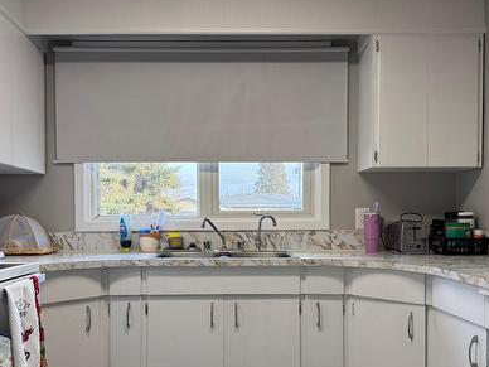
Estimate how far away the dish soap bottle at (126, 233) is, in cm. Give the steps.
Edge pixels: (124, 214), (126, 251)
Real size ≈ 22.9 cm
Size in the image = √((126 - 124)² + (251 - 214)²) = 37 px
Focal length ≈ 460 px
Distance from the camera = focal length × real size / size in the image = 460 × 22.9 / 37 = 284.7 cm
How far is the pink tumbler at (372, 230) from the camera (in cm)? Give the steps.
Edge pixels: (372, 212), (372, 254)
Real size ≈ 25.7 cm
Size in the image = 254 - 212 = 42 px
Distance from the camera = focal length × real size / size in the image = 460 × 25.7 / 42 = 281.5 cm
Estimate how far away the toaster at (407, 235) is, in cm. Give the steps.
Edge pixels: (381, 233), (428, 233)
Real size ≈ 28.6 cm
Size in the image = 428 - 381 = 47 px
Distance from the camera = focal length × real size / size in the image = 460 × 28.6 / 47 = 279.9 cm
